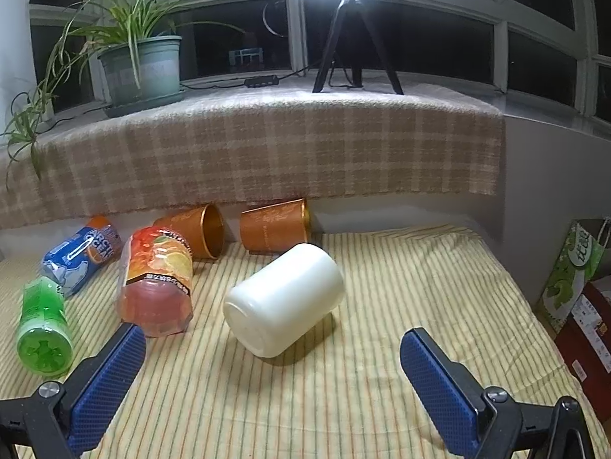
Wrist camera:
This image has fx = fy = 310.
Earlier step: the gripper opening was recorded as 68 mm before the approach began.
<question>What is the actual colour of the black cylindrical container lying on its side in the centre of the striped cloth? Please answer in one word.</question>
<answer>White</answer>
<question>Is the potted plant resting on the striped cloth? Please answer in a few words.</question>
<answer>No, on the raised ledge.</answer>
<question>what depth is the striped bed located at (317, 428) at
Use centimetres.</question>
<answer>20.2</answer>
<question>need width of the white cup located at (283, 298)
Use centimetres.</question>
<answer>6.9</answer>
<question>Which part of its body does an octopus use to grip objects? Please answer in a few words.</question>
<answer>The suckers on its arms.</answer>
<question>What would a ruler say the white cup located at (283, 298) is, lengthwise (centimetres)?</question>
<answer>11.2</answer>
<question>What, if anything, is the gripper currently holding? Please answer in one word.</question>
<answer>Nothing</answer>
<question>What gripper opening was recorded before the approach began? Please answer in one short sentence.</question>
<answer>The recorded gripper opening was 68 mm.</answer>
